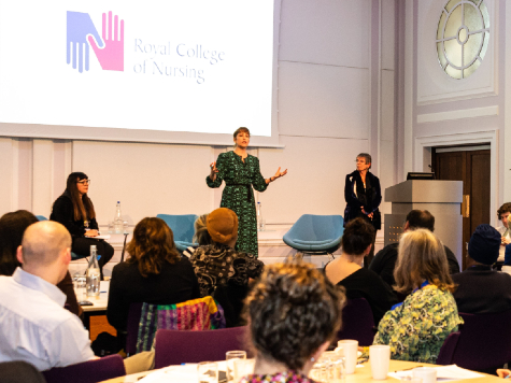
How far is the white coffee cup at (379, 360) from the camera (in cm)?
224.2
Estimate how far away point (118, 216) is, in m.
8.50
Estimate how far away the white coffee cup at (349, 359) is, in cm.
229.9
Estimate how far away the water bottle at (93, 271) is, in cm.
422.7
